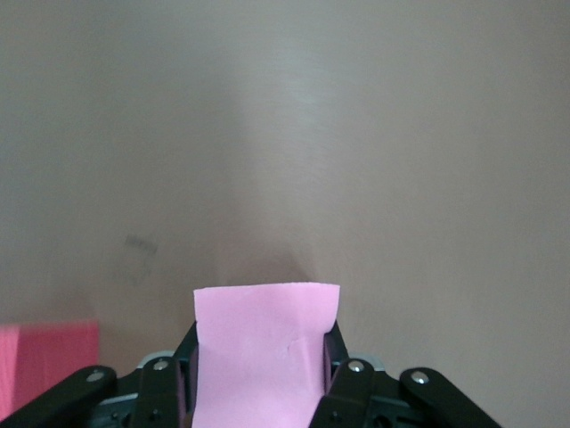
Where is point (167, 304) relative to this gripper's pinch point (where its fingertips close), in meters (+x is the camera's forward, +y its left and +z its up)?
(0.033, 0.058, 0.013)

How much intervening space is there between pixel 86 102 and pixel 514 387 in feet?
1.020

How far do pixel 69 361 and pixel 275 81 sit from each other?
0.199 m

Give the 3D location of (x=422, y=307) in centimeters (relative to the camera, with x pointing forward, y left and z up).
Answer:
(19.7, -7.7, -5.1)

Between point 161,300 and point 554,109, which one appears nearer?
point 161,300

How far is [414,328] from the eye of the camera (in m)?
0.194

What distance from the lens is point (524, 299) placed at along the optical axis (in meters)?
0.198

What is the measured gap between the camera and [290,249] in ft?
0.672

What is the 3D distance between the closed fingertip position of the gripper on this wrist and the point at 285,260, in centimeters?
5.4

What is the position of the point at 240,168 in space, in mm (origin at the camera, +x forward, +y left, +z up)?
(217, 29, 31)

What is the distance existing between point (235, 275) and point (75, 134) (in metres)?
0.141

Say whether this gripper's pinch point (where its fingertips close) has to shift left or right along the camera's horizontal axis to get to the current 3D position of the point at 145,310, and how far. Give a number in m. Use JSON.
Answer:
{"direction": "left", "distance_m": 0.071}

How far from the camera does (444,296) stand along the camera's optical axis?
7.80 inches

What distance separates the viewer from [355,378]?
10.8 cm

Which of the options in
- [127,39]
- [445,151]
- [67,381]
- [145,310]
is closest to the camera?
[67,381]

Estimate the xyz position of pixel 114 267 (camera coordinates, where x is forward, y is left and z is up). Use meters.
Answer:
(0.202, 0.102, -0.029)

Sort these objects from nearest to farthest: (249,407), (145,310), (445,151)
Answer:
(249,407), (145,310), (445,151)

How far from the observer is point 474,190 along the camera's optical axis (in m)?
0.214

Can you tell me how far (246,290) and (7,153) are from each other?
7.62 inches

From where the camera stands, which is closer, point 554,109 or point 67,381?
point 67,381

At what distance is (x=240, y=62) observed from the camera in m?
0.236

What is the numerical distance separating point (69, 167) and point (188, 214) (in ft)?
0.275

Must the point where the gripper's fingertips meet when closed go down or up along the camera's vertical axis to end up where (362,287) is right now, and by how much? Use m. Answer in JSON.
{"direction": "up", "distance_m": 0.022}

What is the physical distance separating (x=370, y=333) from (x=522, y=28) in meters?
0.239

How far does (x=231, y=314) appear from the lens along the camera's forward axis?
139mm

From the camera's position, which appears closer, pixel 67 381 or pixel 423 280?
pixel 67 381

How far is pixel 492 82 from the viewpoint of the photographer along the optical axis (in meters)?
0.233
